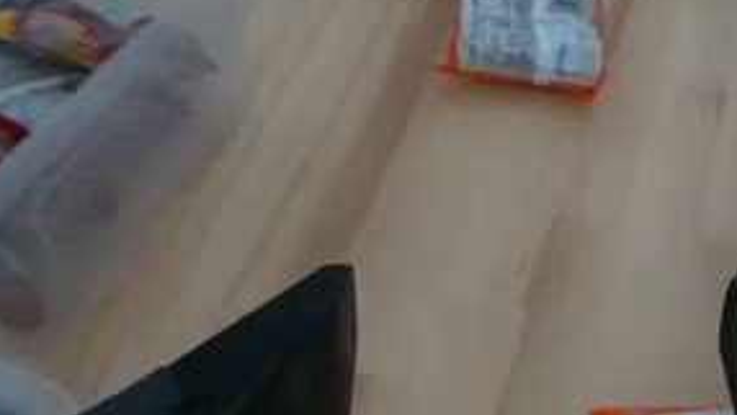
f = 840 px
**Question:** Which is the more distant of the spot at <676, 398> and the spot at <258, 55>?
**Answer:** spot at <258, 55>

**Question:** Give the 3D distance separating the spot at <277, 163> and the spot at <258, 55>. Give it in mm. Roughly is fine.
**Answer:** 94

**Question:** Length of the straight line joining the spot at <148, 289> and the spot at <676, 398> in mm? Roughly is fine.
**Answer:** 306

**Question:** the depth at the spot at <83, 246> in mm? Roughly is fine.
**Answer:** 515

